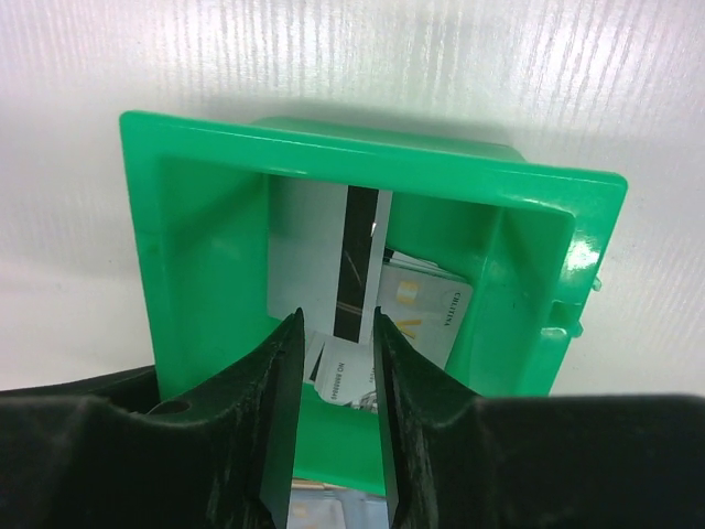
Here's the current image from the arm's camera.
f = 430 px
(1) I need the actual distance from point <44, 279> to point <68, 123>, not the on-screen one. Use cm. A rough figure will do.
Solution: about 9 cm
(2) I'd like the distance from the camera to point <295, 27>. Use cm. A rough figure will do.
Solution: about 16 cm
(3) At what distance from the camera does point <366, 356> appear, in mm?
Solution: about 205 mm
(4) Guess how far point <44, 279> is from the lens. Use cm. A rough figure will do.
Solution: about 23 cm
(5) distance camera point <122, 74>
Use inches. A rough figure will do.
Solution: about 7 in
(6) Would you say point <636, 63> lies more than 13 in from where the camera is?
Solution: nope
